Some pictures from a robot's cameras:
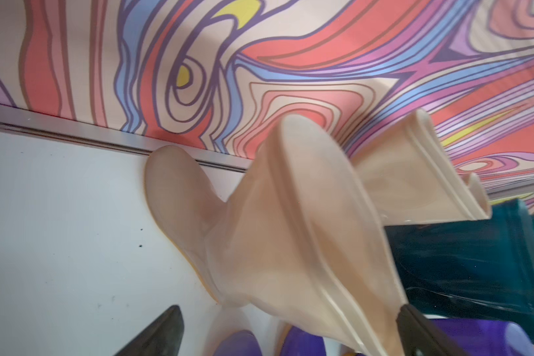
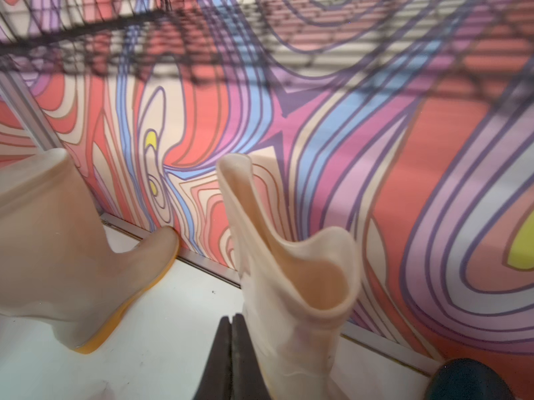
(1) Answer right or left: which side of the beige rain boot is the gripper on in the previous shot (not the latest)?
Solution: left
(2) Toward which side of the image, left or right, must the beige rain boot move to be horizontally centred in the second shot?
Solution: right
